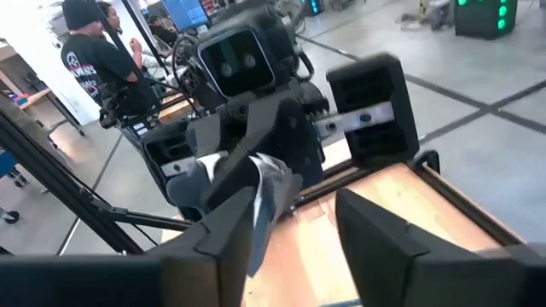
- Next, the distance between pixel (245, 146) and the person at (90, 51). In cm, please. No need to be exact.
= 204
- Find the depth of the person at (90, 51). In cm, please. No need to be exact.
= 173
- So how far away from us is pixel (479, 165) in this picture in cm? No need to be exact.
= 168
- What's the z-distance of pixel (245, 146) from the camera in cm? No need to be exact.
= 14
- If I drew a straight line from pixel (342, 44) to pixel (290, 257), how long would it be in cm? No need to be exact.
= 440
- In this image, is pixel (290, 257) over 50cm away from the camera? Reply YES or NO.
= YES
